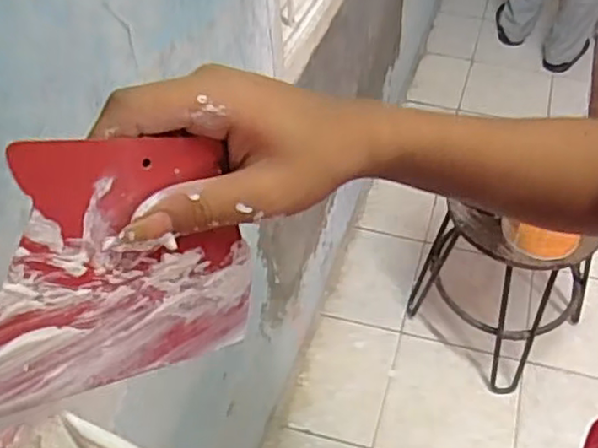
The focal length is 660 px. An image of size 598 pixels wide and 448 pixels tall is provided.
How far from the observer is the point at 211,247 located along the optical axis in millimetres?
321

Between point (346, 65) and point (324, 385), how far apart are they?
28.45 inches

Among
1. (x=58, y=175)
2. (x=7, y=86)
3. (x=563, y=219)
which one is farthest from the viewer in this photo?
(x=7, y=86)

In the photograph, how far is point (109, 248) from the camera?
0.934 ft

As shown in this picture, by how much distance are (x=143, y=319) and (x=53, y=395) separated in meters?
0.045

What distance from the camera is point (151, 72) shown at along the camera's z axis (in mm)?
667

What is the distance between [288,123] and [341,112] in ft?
0.134

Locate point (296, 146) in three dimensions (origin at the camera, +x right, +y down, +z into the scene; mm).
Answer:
(-1, -35, 296)

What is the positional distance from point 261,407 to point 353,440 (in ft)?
0.700

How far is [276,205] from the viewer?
29.9 cm

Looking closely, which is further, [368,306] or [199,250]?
[368,306]

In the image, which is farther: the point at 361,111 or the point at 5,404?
the point at 361,111

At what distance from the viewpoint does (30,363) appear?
0.907ft

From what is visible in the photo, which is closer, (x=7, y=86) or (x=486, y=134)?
(x=486, y=134)

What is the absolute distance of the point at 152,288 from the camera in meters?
0.305

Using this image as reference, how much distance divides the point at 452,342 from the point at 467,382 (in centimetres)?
12.0

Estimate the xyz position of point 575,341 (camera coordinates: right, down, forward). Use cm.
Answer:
(66.6, 28.3, 154.6)

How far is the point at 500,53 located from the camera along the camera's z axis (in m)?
2.397

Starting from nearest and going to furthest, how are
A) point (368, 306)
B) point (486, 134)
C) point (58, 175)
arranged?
1. point (58, 175)
2. point (486, 134)
3. point (368, 306)

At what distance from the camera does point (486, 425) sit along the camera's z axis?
143.6 centimetres

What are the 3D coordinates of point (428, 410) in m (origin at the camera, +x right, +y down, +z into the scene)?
(0.287, 0.410, 1.464)

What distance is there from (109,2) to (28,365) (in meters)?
0.417

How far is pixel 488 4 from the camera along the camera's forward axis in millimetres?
2627
